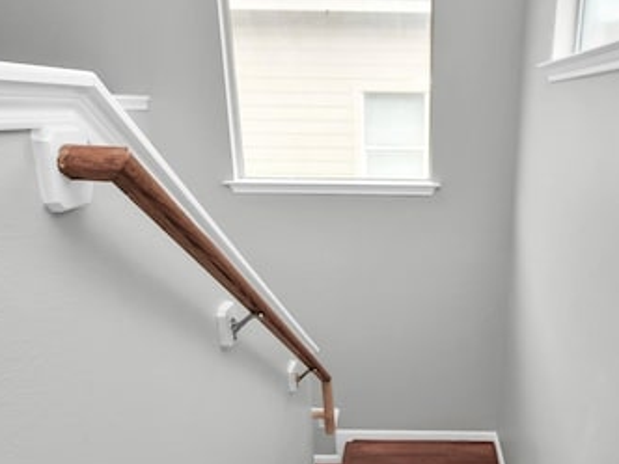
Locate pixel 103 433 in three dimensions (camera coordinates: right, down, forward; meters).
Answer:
(-0.29, 0.30, 0.83)

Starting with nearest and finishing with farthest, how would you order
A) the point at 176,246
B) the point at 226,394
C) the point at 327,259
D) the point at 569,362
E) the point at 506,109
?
the point at 176,246
the point at 226,394
the point at 569,362
the point at 506,109
the point at 327,259

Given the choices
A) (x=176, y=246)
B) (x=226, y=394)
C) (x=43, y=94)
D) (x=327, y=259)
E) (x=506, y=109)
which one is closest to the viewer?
(x=43, y=94)

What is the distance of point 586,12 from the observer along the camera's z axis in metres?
1.76

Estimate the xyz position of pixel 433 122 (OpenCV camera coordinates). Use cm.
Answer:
(64, -56, 259)

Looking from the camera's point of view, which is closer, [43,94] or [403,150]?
[43,94]

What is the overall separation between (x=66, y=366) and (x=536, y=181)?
187 centimetres

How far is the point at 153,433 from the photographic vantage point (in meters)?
0.98

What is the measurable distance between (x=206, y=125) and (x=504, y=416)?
229 cm

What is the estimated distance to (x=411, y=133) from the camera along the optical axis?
2.73 meters

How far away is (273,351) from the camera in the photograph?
1.70 m

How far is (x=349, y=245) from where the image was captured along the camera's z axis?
9.52 feet

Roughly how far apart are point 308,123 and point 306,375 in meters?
1.36

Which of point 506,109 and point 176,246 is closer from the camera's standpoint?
point 176,246

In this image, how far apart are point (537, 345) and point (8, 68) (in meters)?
1.99

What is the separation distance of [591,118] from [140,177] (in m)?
1.22

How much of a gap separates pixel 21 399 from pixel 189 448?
0.51 meters

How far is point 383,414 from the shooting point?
10.5ft

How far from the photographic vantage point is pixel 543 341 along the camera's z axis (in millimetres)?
1922

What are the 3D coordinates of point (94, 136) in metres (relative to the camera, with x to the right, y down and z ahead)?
(-0.28, -0.12, 0.78)

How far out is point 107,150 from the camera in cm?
71

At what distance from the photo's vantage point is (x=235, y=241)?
3045mm

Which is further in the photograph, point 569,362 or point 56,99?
point 569,362
